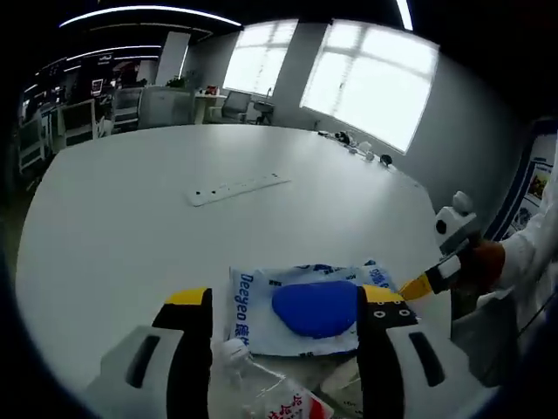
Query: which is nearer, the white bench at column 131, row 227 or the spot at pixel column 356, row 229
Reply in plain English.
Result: The white bench at column 131, row 227 is closer to the camera.
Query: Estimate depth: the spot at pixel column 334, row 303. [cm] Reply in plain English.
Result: 19.2 cm or so.
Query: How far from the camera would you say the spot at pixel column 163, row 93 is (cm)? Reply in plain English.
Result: Approximately 96.6 cm.
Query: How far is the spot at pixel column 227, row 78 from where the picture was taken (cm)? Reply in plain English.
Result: Around 342.0 cm.
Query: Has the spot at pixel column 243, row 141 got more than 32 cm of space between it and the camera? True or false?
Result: true
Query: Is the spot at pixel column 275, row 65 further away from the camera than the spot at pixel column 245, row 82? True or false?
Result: false
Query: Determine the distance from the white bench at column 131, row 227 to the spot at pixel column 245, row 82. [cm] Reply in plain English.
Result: About 399.4 cm.
